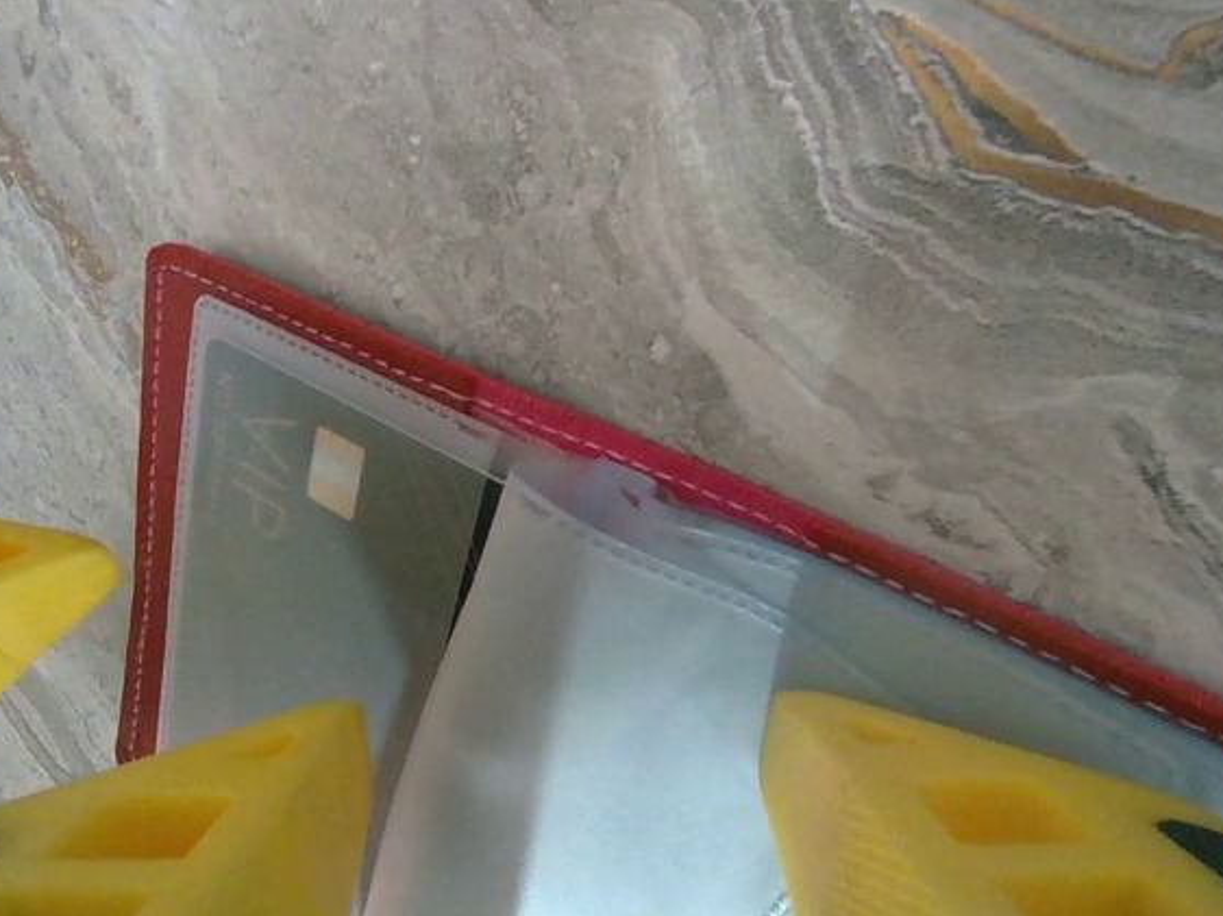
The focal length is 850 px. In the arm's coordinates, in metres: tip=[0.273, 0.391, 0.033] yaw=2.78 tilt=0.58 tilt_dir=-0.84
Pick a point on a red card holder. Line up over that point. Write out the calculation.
Red card holder: at (183, 273)
Going straight down, the gripper lands at: (603, 704)
Gap right in the image ≈ -0.074 m
Gap up in the image ≈ 0.050 m
Image right, in the arm's axes = (cos(yaw), sin(yaw)) = (cos(2.78), sin(2.78)) = (-0.935, 0.354)
Image up, in the arm's axes = (-sin(yaw), cos(yaw)) = (-0.354, -0.935)
Move = gap right × image right + gap up × image up = -0.074 × (-0.935, 0.354) + 0.050 × (-0.354, -0.935) = (0.051, -0.073) m
Target = tip + move = (0.273, 0.391) + (0.051, -0.073) = (0.324, 0.318) m
Distance to move = √(0.051² + (-0.073)²) = 0.089 m
Lined up to begin with (within 0.02 m)? 0.089 ≥ 0.02, so no
